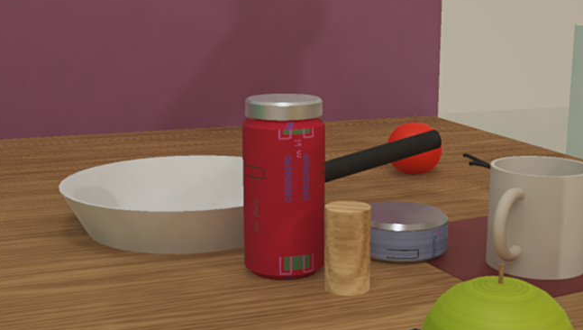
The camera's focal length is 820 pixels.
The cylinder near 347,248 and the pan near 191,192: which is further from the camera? pan
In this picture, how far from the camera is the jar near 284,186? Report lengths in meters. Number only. 0.632
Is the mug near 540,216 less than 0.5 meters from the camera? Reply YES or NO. NO
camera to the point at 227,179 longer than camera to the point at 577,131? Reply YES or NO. NO
